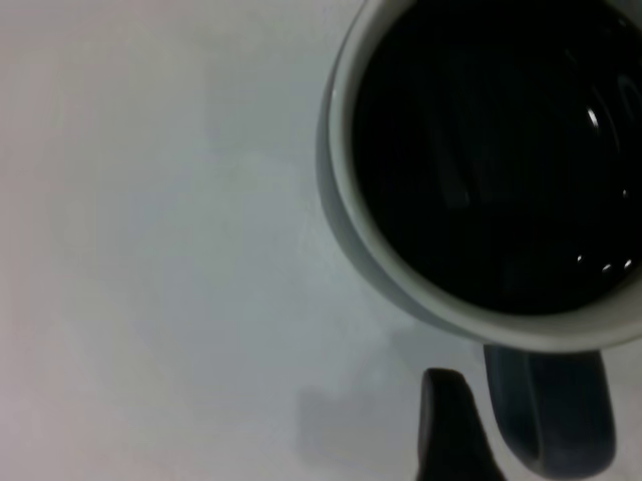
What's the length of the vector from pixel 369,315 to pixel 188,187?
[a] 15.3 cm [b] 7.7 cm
[b] 7.7 cm
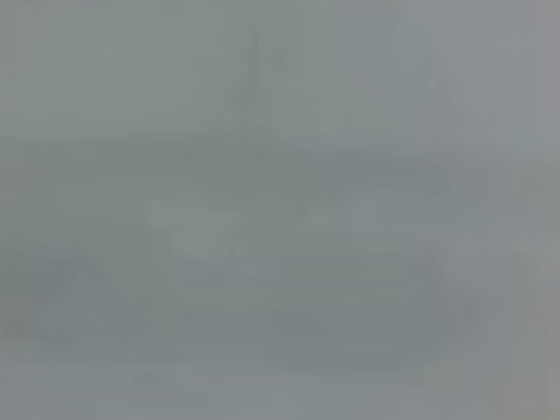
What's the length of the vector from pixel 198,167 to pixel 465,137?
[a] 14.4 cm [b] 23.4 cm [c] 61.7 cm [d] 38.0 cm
[a] 14.4 cm
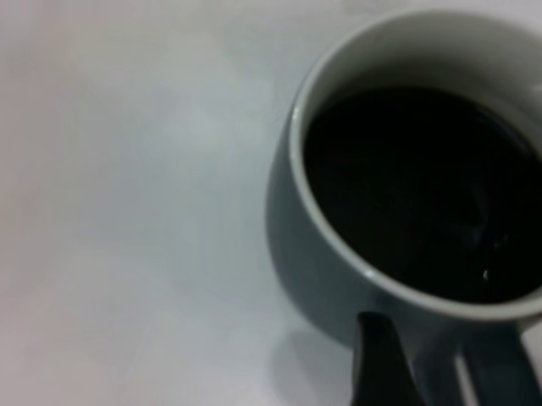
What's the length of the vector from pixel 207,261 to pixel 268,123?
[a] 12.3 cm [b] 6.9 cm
[b] 6.9 cm
